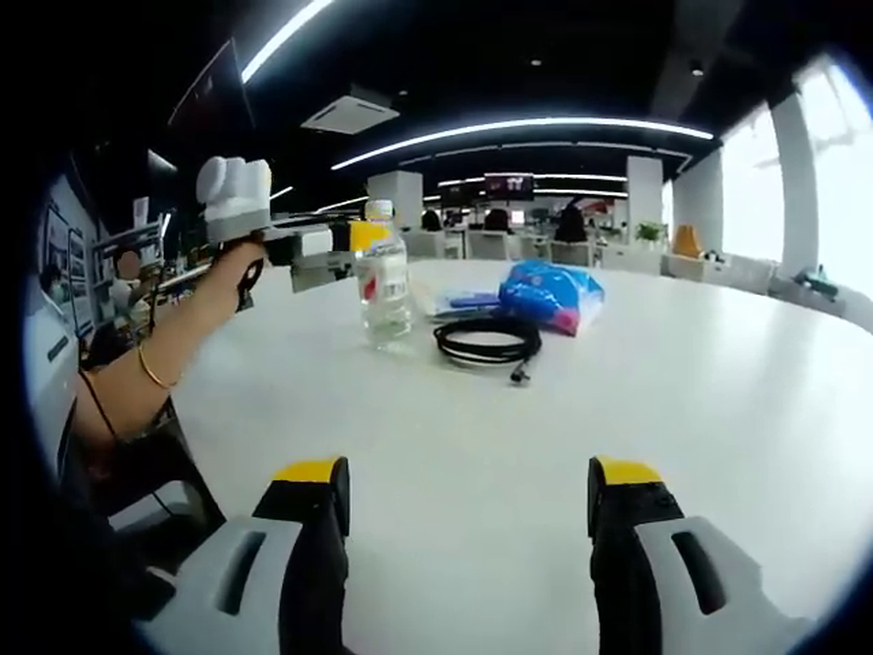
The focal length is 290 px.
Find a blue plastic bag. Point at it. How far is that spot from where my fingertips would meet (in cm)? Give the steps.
Where the fingertips would meet: pixel (489, 451), depth: about 12.8 cm
Blue plastic bag: pixel (550, 294), depth: about 39.9 cm
Ahead = object depth - fingertip depth = 39.9 - 12.8 = 27.1 cm
Right of the fingertips: about 11.0 cm
Down from the fingertips: about -11.0 cm
Distance = sqrt(ahead^2 + right^2 + down^2) = sqrt(27.1^2 + 11.0^2 + (-11.0)^2) = 31.2 cm
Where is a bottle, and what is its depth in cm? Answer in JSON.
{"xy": [379, 266], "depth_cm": 32.5}
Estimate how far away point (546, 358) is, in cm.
32.5
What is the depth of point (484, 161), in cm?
545.6
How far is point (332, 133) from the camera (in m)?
3.784
